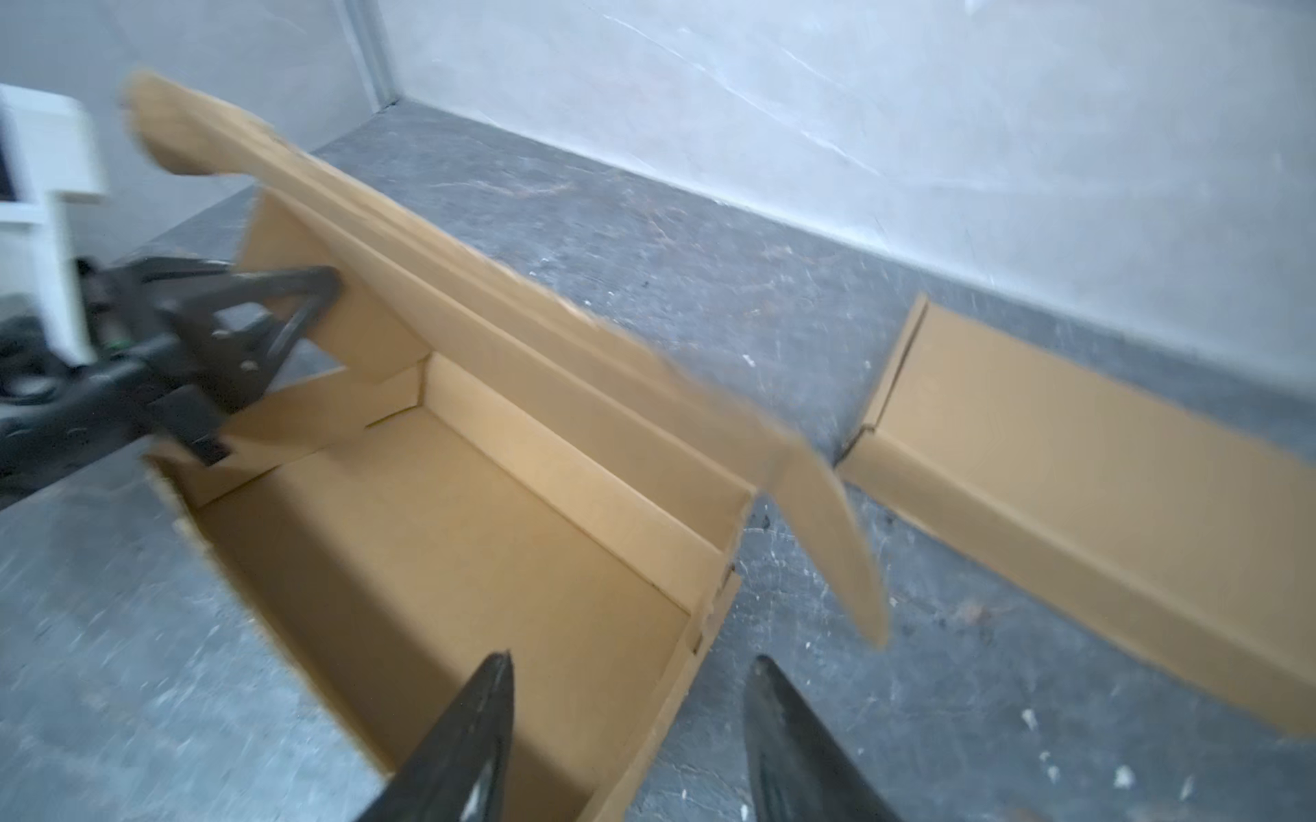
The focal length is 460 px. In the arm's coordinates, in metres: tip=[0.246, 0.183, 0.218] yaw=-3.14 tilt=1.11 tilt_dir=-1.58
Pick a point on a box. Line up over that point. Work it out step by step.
Box: at (1149, 518)
Going straight down, the gripper lands at: (613, 740)
Offset right in the image ≈ 0.329 m
Offset up in the image ≈ 0.104 m
Image right, in the arm's axes = (cos(yaw), sin(yaw)) = (cos(-3.14), sin(-3.14)) = (-1.000, -0.002)
Image up, in the arm's axes = (-sin(yaw), cos(yaw)) = (0.002, -1.000)
Move = offset right × image right + offset up × image up = 0.329 × (-1.000, -0.002) + 0.104 × (0.002, -1.000) = (-0.329, -0.105) m
Goal = tip + move = (0.246, 0.183) + (-0.329, -0.105) = (-0.083, 0.078) m
Distance to move = √((-0.329)² + (-0.105)²) = 0.345 m
Lined up already (within 0.02 m)? 0.345 ≥ 0.02, so no
